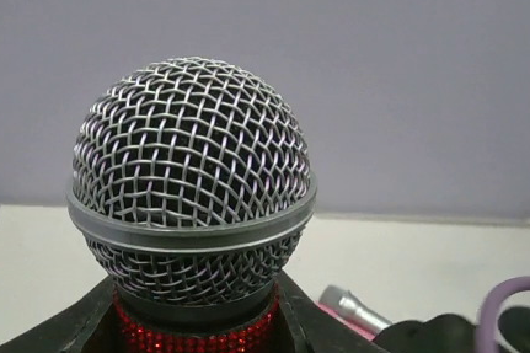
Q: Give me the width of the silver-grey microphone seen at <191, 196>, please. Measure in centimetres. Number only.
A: 4.8
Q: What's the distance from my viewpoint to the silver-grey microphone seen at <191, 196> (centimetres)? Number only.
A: 8.4
